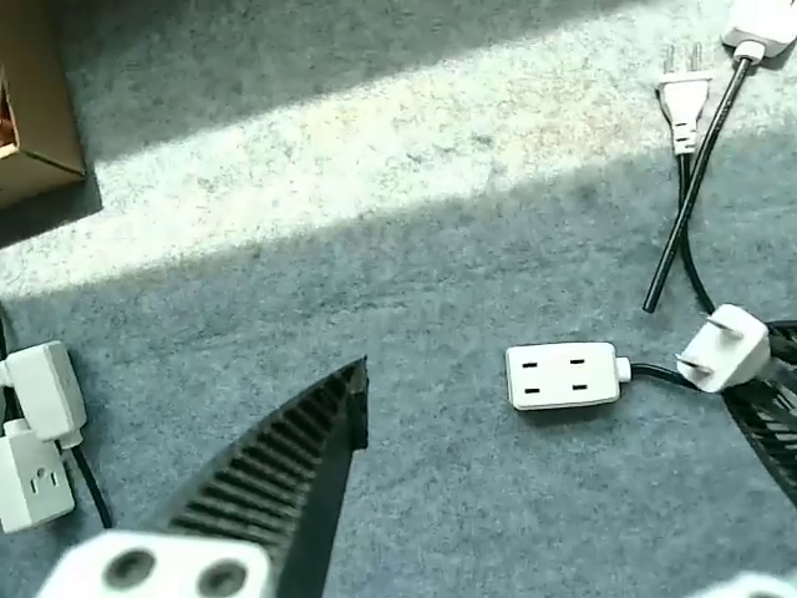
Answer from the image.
Relative to the camera, the adapter near <31, 437> sits at a depth of 30 cm.
